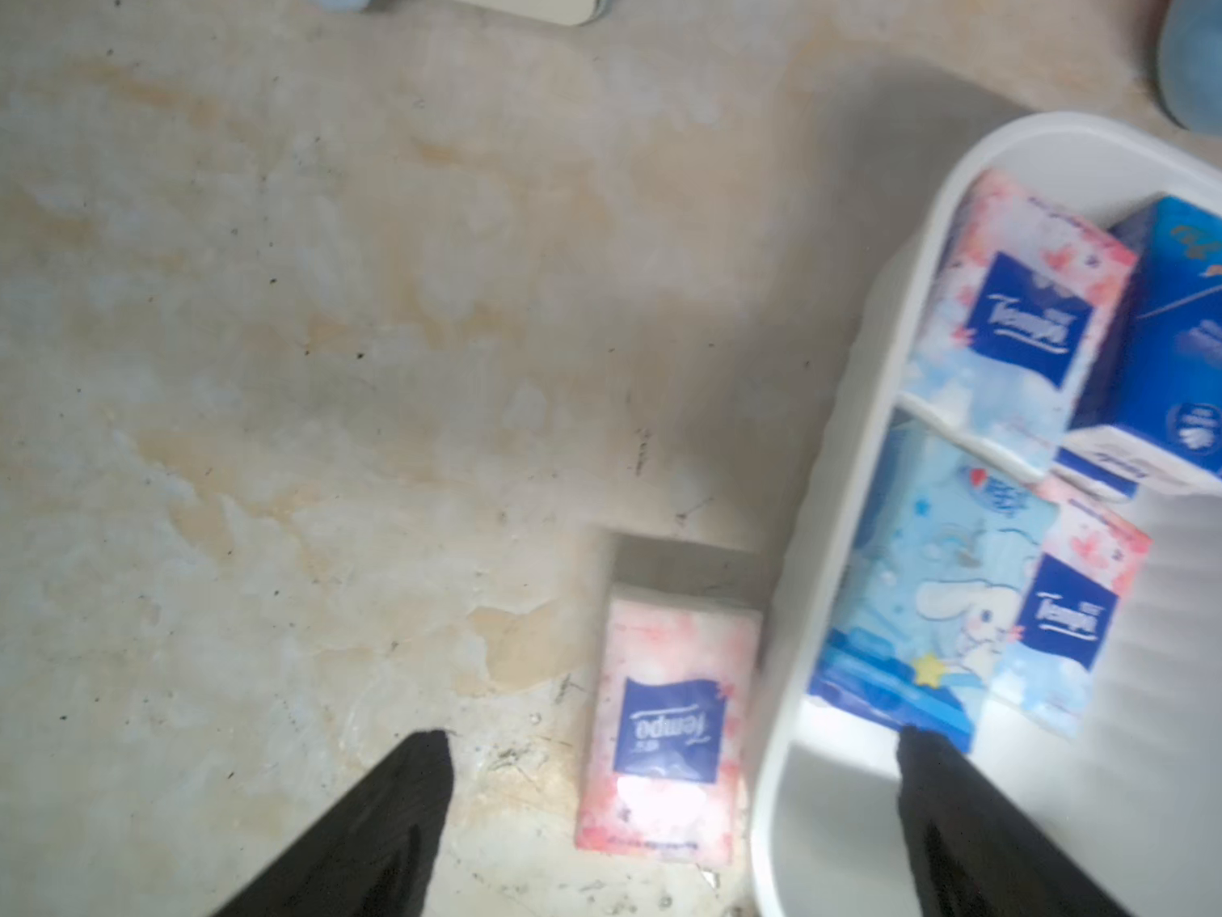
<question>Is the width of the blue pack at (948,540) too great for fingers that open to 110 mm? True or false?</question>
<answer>false</answer>
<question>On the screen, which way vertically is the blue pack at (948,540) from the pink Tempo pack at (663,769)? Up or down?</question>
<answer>up</answer>
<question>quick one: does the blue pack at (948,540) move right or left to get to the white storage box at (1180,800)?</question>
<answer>right</answer>
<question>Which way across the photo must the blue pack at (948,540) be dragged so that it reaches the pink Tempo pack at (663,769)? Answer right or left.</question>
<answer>left</answer>
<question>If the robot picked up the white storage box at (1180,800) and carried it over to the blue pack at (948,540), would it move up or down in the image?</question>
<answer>up</answer>
